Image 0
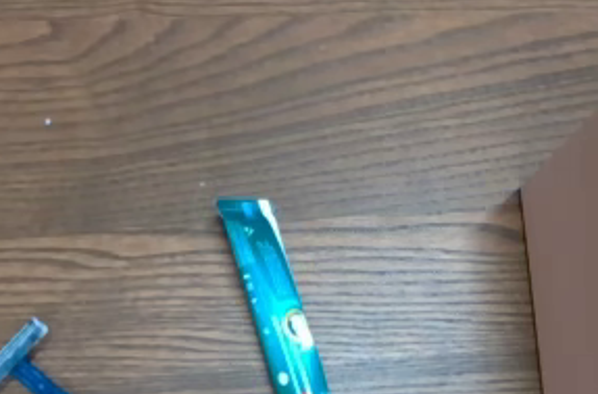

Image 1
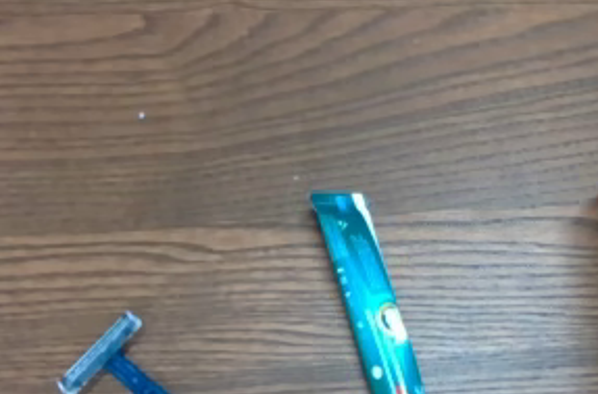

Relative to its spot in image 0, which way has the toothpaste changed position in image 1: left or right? right
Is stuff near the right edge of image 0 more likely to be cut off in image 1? yes
